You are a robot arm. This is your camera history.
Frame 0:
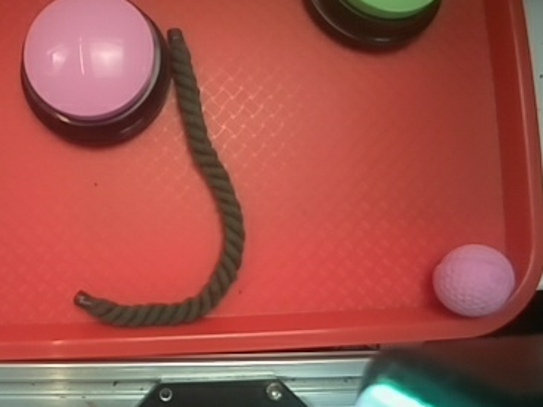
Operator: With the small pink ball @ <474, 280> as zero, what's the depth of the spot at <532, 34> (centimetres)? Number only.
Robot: 7.6
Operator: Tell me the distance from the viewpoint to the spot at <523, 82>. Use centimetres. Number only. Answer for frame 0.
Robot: 32.3
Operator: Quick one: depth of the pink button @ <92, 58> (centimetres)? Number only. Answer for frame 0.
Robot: 25.8
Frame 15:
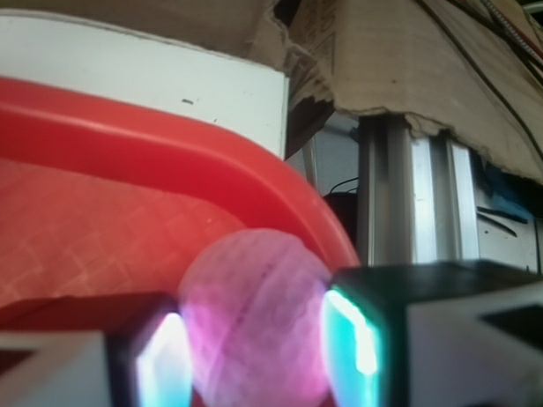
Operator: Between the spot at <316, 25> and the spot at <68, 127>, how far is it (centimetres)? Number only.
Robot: 11.6
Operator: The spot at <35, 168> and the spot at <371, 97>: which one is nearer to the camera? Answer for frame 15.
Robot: spot at <35, 168>
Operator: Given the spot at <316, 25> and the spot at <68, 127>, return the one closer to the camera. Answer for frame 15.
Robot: spot at <68, 127>
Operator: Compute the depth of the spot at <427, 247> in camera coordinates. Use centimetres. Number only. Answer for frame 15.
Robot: 9.0
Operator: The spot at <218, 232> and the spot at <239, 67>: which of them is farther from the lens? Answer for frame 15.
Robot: spot at <239, 67>
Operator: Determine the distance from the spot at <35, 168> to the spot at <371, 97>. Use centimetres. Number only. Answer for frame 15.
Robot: 11.0
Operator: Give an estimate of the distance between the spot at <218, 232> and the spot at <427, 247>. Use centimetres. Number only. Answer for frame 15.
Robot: 6.5
